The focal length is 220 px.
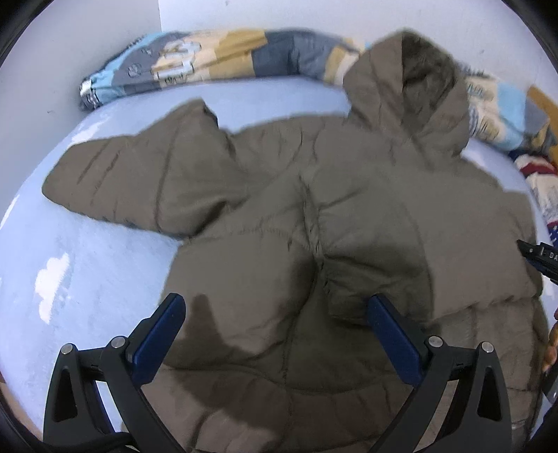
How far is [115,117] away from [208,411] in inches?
23.62

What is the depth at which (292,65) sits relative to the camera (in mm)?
424

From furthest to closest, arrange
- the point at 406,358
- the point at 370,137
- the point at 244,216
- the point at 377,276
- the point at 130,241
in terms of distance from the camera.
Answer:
the point at 370,137 → the point at 130,241 → the point at 244,216 → the point at 377,276 → the point at 406,358

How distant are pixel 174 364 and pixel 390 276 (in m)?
0.140

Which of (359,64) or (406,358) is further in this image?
(359,64)

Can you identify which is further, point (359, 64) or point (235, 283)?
point (359, 64)

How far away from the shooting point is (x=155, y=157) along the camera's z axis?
0.566 ft

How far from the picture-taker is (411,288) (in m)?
0.106

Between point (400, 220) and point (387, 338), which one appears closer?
point (387, 338)

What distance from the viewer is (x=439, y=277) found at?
103mm

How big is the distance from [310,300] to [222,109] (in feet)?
1.173

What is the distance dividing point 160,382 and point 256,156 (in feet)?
0.702

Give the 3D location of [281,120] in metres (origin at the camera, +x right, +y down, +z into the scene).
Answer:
(0.004, -0.145, 0.270)

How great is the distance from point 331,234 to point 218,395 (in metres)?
0.116

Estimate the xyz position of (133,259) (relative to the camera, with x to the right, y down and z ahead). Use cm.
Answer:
(-14.3, 3.1, 17.5)

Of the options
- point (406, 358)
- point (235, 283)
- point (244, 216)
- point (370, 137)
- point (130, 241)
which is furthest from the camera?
point (370, 137)

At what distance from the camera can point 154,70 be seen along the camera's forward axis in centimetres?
39.1

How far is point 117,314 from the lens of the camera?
0.471 feet

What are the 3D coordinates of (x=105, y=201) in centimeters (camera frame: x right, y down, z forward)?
(-19.3, -3.0, 18.3)

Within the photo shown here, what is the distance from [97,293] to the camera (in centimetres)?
15.1

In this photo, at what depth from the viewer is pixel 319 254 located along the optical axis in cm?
14.8

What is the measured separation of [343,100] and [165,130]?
0.361m

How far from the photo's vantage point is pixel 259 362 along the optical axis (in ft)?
0.358
